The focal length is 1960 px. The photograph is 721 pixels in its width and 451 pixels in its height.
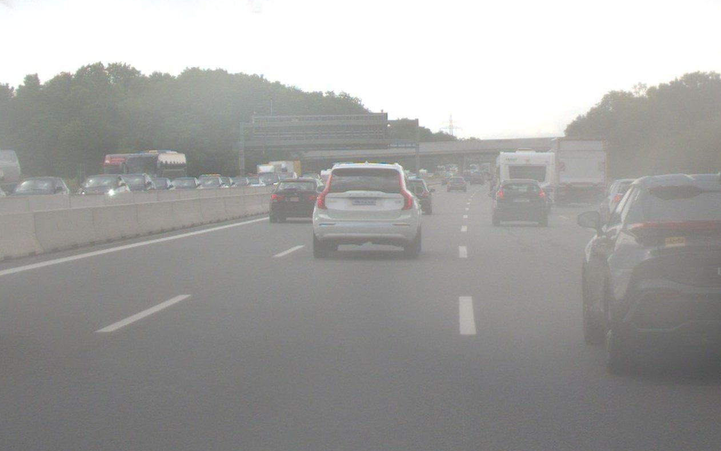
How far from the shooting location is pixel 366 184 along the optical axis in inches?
1335

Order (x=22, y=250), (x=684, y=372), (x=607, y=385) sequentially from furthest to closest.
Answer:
1. (x=22, y=250)
2. (x=607, y=385)
3. (x=684, y=372)

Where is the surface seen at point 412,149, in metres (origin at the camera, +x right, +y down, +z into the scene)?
(0.91, -1.31, 33.92)

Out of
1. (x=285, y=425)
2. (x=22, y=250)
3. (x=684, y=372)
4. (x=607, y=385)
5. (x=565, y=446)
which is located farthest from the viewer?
(x=22, y=250)

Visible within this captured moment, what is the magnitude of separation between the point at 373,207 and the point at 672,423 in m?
21.3

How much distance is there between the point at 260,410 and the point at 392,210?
2116 cm

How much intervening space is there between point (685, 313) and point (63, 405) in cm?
414

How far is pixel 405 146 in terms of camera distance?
111 feet

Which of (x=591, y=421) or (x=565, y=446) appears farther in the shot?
(x=591, y=421)

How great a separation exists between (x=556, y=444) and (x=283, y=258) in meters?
22.8

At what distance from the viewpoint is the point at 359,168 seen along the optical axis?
34224 mm

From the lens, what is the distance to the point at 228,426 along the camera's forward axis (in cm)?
1211

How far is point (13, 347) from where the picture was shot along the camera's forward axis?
17683 mm

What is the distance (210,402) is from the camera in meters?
13.3

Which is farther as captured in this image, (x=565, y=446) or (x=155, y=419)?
(x=155, y=419)

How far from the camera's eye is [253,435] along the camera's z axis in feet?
38.0

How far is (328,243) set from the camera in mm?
34086

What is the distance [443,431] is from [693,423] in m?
1.79

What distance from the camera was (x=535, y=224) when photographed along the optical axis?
58492mm

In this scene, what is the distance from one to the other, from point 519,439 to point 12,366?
5.68 meters

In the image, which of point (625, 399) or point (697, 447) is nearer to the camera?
point (697, 447)

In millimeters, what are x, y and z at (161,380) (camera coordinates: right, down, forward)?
(-1521, 1181, 15074)

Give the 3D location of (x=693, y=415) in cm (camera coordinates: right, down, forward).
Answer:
(220, 125, 1290)
